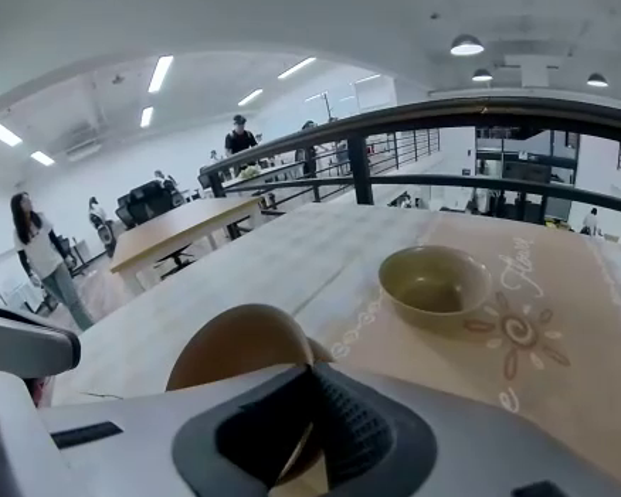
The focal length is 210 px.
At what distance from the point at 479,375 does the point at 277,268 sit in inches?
14.12

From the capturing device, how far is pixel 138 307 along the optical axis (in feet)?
1.32

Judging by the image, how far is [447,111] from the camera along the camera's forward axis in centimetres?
49.4

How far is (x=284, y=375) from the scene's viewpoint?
0.09 metres

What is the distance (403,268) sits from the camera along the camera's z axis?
24.9 cm

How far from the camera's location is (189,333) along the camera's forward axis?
29.9cm

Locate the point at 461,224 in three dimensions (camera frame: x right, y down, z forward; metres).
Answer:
(0.297, -0.050, 0.372)

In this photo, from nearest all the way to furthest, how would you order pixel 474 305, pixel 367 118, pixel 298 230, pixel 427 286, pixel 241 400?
1. pixel 241 400
2. pixel 474 305
3. pixel 427 286
4. pixel 298 230
5. pixel 367 118

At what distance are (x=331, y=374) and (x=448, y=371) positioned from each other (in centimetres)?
13.3

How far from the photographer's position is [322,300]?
301 mm

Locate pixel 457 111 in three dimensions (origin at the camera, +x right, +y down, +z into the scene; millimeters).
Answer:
(406, -389, 474)

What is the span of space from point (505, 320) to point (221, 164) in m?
1.86

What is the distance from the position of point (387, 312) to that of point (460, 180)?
2.051 ft

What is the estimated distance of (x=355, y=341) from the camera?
0.711 feet

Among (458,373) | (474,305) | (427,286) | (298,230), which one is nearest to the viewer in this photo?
(458,373)

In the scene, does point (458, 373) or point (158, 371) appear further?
point (158, 371)

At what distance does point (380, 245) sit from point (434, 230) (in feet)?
0.38

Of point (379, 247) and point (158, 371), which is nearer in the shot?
point (158, 371)

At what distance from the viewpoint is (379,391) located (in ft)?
0.24

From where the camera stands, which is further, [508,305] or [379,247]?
[379,247]

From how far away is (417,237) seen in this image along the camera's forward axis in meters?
0.38

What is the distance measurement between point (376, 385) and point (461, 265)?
207 millimetres

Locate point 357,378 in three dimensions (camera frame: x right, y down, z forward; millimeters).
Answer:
(21, 58, 85)
